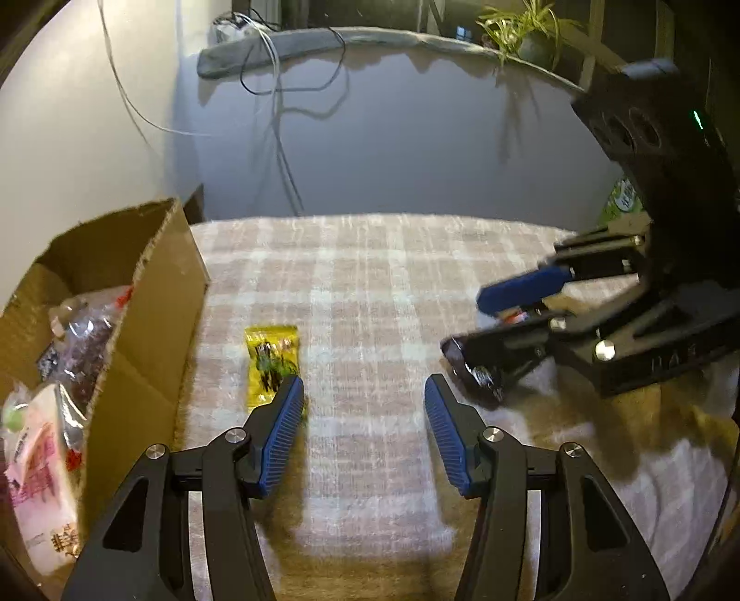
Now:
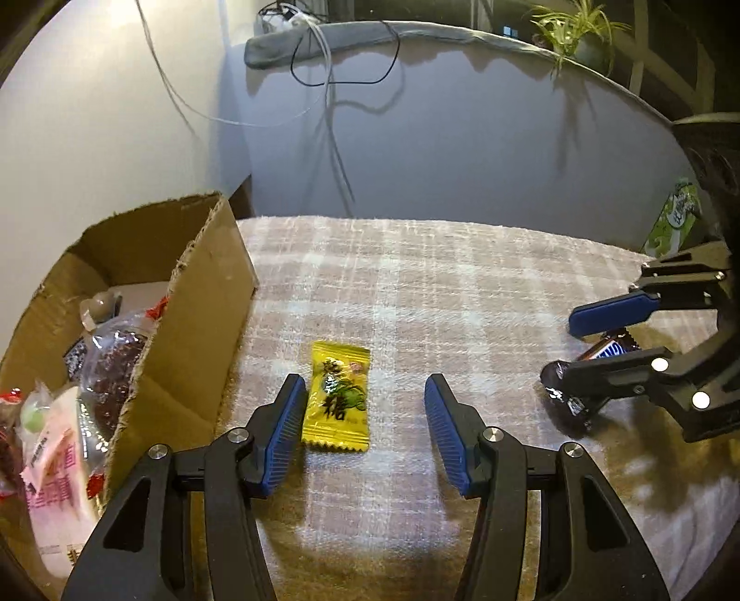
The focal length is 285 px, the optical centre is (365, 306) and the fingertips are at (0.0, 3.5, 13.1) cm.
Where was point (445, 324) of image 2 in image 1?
[376, 303]
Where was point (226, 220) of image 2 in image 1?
[180, 224]
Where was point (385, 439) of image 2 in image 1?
[326, 406]
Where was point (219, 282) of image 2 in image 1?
[175, 278]
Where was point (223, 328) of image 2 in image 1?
[180, 319]
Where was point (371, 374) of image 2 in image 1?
[310, 349]
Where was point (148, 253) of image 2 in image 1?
[109, 259]
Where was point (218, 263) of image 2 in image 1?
[174, 260]
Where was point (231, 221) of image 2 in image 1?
[185, 225]
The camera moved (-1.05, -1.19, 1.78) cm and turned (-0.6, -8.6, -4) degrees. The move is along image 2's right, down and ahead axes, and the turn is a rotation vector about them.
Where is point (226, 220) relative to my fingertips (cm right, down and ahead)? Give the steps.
Match in image 1: (180, 224)
Lens distortion: too large to triangulate
Depth by eye ≈ 12.3 cm
Right of the camera ≈ -6.8 cm
Down from the camera ≈ -4.2 cm
Offset = (right, down, depth) - fingertips = (-6.8, -4.2, 12.3) - (0.0, 3.5, 13.1) = (-6.8, -7.7, -0.8) cm
Between the fingers? no
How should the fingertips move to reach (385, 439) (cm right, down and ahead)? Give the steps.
Match in image 1: (326, 406)
Lens distortion: too large to triangulate
Depth by eye ≈ 11.2 cm
Right of the camera ≈ 0.8 cm
Down from the camera ≈ 5.7 cm
Offset = (right, down, depth) - fingertips = (0.8, 5.7, 11.2) - (0.0, 3.5, 13.1) = (0.8, 2.2, -1.9) cm
Between the fingers? maybe
